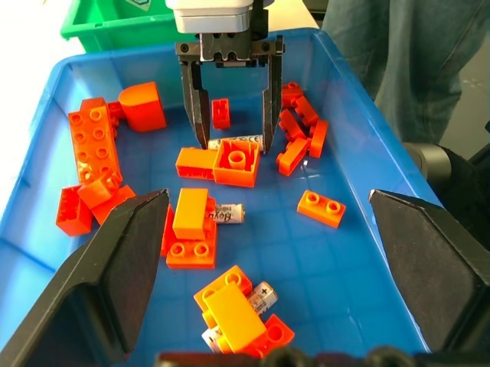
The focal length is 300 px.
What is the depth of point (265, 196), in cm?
23.1
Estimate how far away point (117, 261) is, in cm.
6.4
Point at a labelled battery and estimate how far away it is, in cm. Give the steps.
Location: (227, 213)
Opposite edges: (227, 204), (227, 223)
Apparent span = 223 − 204 = 19 px
Actual span ≈ 1.3 cm
Depth = focal length × actual span ÷ apparent span = 300 × 1.3 ÷ 19 = 20.5 cm
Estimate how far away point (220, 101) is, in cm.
27.8
